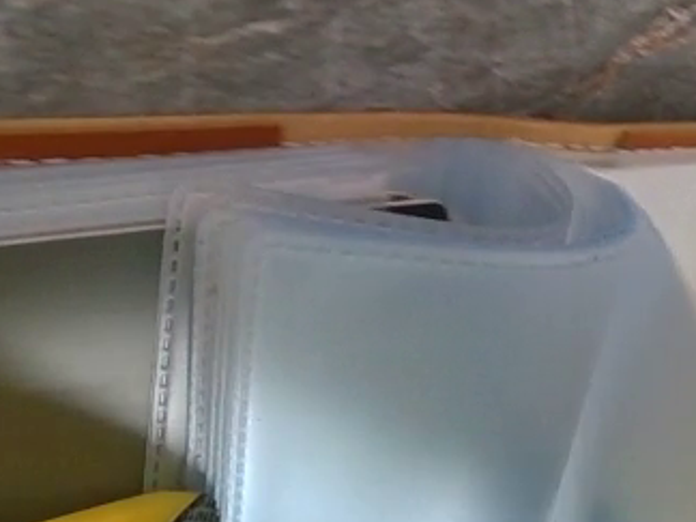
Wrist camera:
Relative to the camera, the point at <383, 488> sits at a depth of 0.10 m.
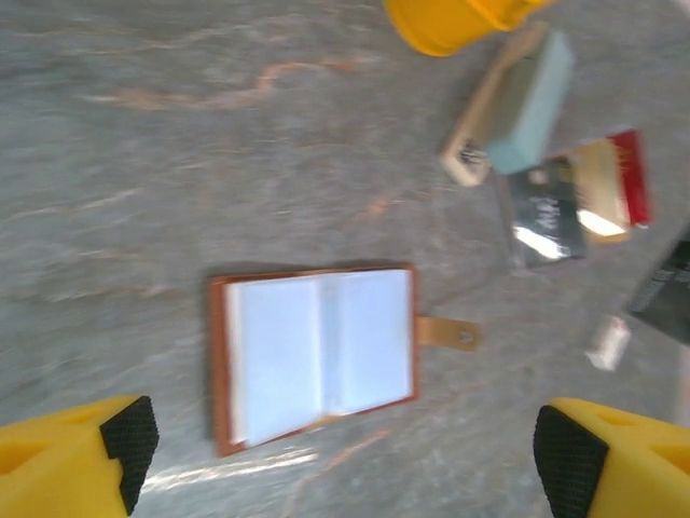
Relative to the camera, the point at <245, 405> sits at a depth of 0.25 m.
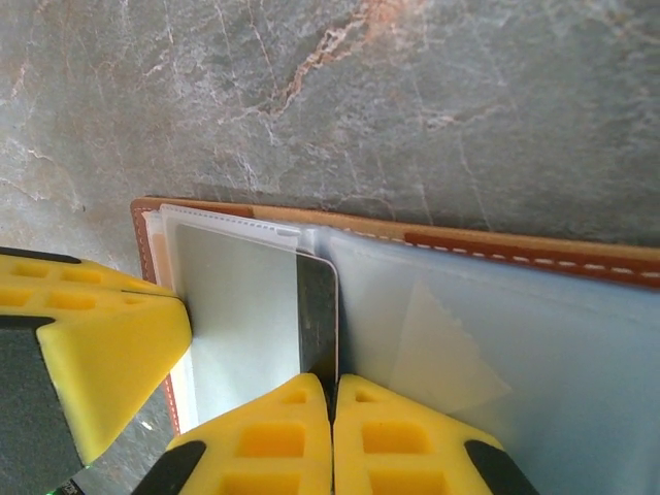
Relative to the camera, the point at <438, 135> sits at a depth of 0.07 m.
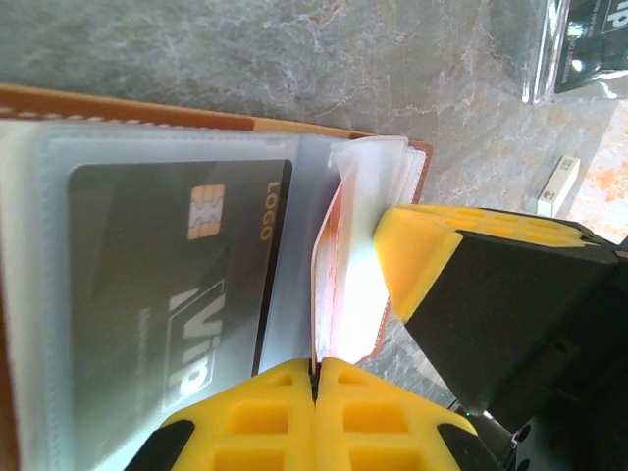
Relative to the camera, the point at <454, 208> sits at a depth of 0.15 m.
